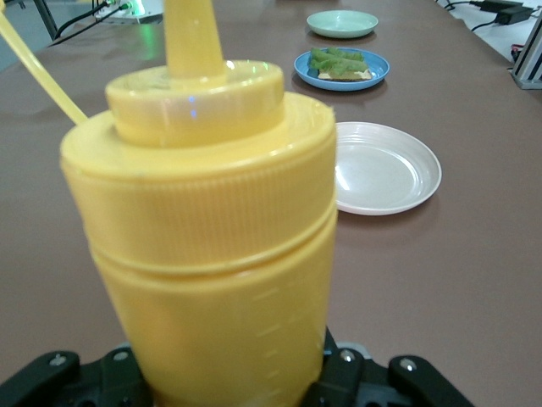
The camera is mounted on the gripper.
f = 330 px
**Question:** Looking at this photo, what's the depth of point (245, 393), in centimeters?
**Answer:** 8.1 cm

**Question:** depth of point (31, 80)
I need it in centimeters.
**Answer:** 71.8 cm

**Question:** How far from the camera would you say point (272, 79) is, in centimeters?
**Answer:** 6.3 cm

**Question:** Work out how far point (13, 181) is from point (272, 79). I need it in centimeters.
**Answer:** 54.8 cm

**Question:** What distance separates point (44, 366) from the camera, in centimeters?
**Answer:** 10.2 cm

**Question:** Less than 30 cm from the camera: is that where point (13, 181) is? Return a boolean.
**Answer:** False

